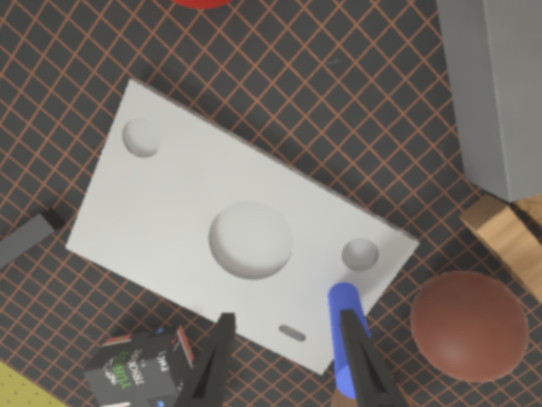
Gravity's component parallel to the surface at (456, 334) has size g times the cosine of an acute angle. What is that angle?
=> 52 deg.
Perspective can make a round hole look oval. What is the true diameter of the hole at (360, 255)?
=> 2 centimetres.
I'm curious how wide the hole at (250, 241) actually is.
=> 5 centimetres.
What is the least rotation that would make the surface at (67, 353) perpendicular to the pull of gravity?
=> 0 deg.
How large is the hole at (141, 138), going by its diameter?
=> 2 centimetres.
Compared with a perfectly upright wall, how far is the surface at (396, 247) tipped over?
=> 90 deg.
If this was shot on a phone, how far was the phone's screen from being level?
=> 17 deg.
